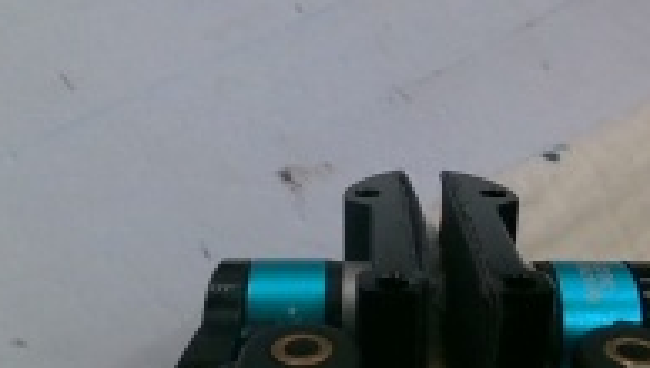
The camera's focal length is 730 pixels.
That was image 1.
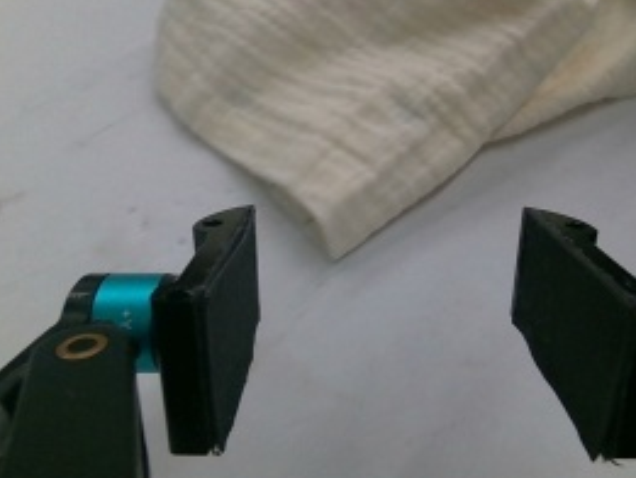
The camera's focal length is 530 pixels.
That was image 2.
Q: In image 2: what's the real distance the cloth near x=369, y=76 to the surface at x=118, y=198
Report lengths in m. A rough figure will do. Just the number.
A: 0.11
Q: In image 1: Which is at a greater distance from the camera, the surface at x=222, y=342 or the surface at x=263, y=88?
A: surface at x=263, y=88
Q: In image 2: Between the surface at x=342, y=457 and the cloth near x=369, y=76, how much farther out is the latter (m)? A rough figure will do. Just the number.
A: 0.07
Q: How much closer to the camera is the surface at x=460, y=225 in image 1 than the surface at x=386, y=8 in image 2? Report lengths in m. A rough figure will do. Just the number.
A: 0.13
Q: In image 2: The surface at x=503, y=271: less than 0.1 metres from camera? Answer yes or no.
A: No
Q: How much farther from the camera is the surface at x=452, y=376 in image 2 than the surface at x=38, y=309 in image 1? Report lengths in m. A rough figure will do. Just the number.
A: 0.02
